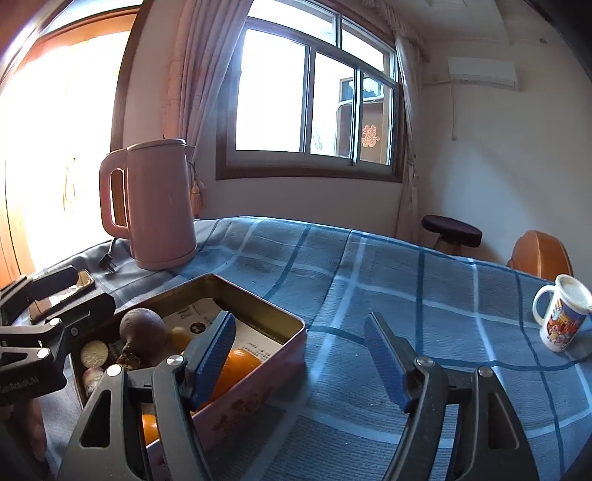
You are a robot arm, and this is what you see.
> Tell me the distance from the viewpoint to the point at (367, 86).
154.1 cm
> Which one is more distant from the lens: the big orange at (236, 366) or the point at (414, 157)?
the point at (414, 157)
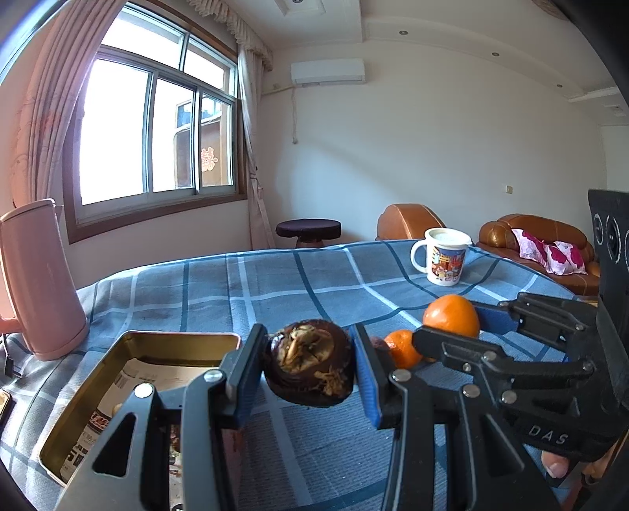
> Tell me the distance from the viewpoint to the small mandarin at (403, 346).
21.5 cm
> Which one is more distant from the lens: the point at (373, 185) or the dark brown mangosteen at (311, 364)?
the point at (373, 185)
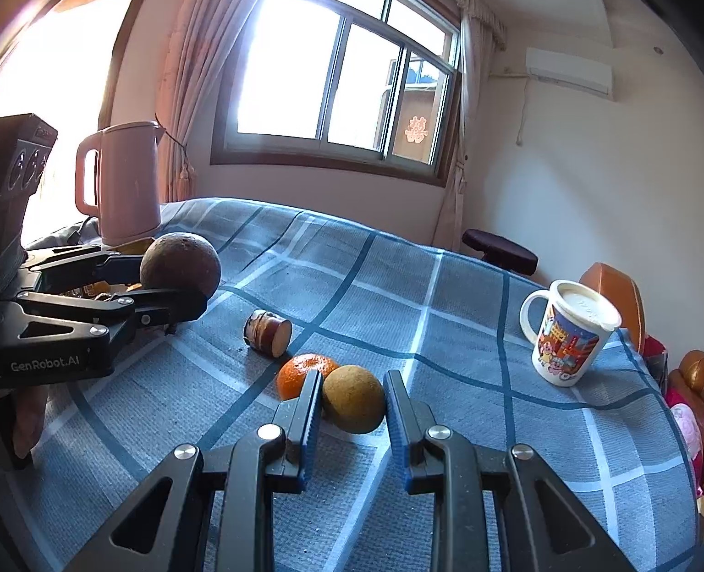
> Tell me the distance from the viewpoint to the lidded cartoon mug at (569, 331).
21.6 cm
> Which one is more distant from the lens: the point at (277, 457) or the pink kettle at (123, 182)?
the pink kettle at (123, 182)
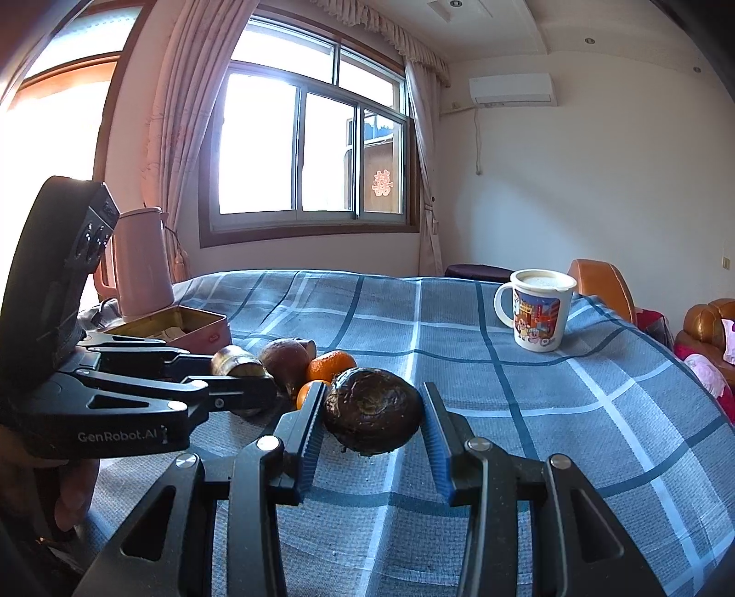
> Tell me the distance from the viewpoint to the point at (318, 279).
50.7 cm
> Which one is more distant from the lens: the point at (293, 175) or the point at (560, 308)?
the point at (293, 175)
